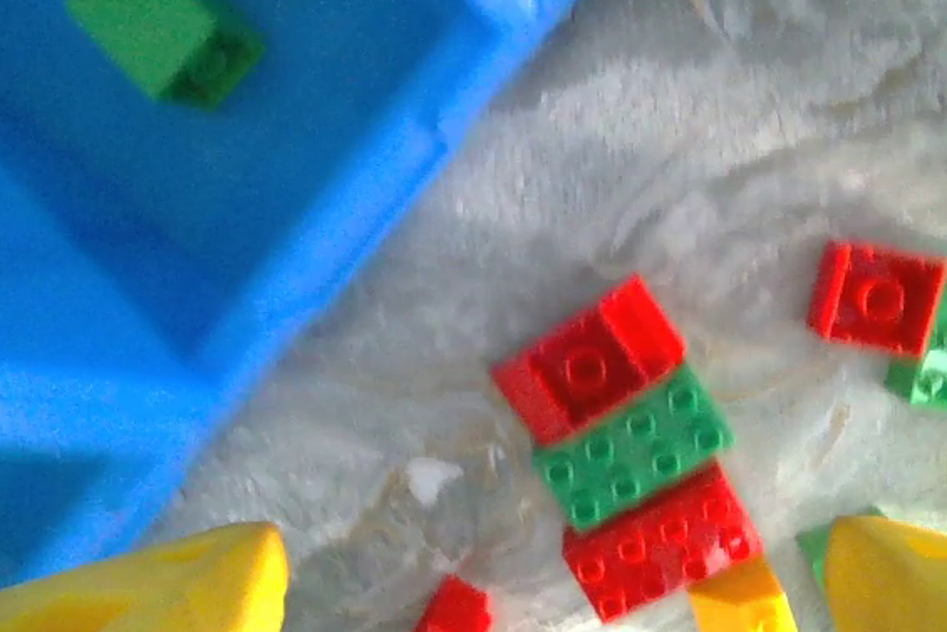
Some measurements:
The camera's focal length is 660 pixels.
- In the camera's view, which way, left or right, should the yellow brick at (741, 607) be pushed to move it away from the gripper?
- Right
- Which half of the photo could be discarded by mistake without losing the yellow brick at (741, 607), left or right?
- Left
